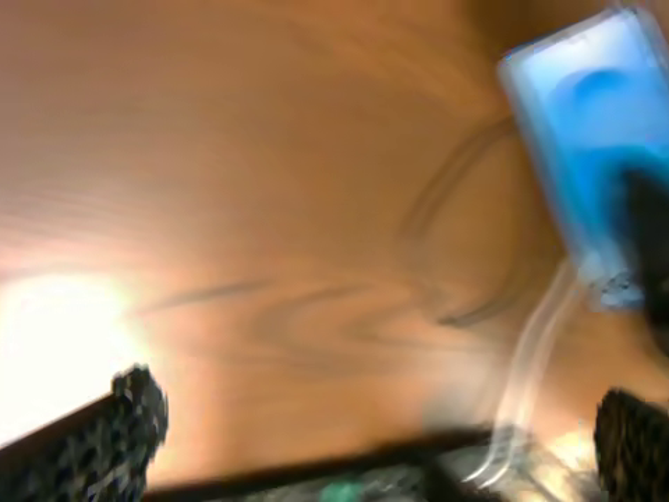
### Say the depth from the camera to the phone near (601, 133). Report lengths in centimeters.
23.5 cm.

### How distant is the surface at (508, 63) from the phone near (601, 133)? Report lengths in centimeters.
20.6 cm.

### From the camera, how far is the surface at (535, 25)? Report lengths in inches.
16.1 in.

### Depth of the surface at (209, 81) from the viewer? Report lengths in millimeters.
305 mm.

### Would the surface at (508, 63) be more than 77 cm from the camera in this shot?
No.

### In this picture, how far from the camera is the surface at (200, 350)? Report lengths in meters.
0.369 m.

